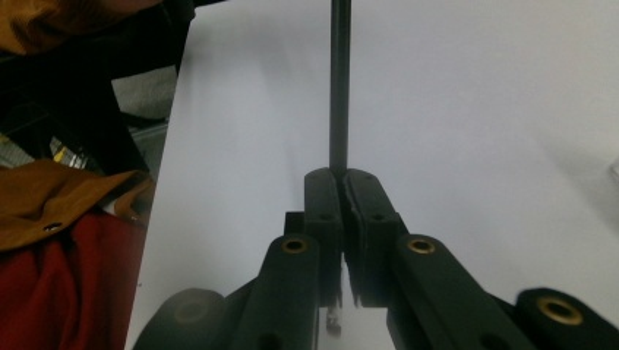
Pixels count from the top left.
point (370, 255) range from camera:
0.074 metres.
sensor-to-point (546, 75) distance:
0.249 metres.
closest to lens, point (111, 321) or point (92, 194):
Point (111, 321).
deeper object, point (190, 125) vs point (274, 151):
Point (190, 125).
